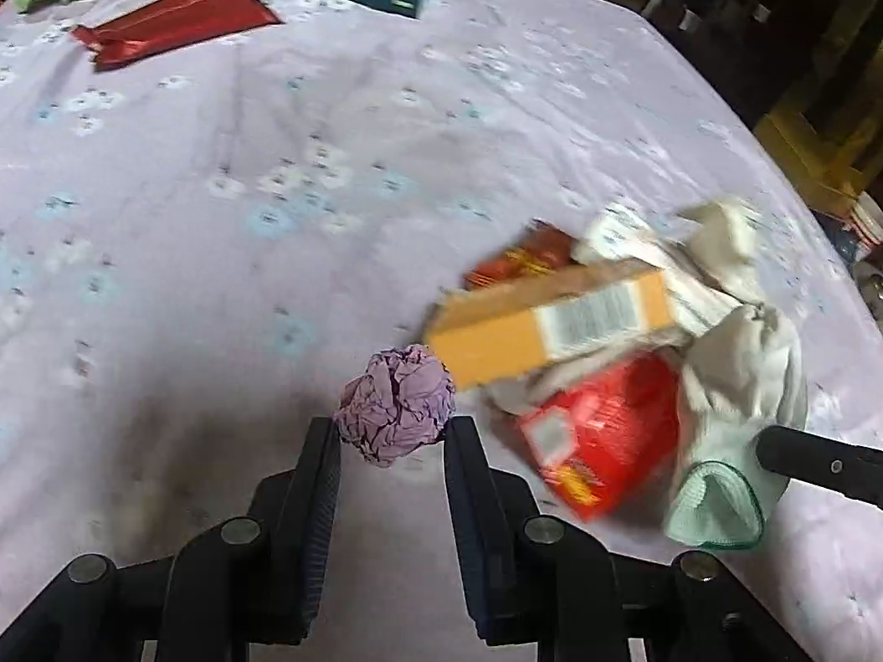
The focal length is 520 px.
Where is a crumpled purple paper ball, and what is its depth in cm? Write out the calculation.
Location: (397, 417)
Edges: (358, 451), (440, 361)
Apparent size = sqrt((440 - 358)**2 + (451 - 361)**2) = 122 px
True size ~ 3.0 cm
Distance from the camera = focal length * true size / apparent size = 520 * 3.0 / 122 = 12.8 cm
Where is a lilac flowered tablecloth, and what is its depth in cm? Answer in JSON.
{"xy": [196, 262], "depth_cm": 24.8}
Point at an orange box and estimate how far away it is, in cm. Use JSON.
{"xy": [556, 329], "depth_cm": 19.9}
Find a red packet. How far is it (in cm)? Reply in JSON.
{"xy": [614, 446], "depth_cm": 21.1}
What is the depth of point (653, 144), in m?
0.421
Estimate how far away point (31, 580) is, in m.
0.146
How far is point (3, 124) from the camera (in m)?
0.277
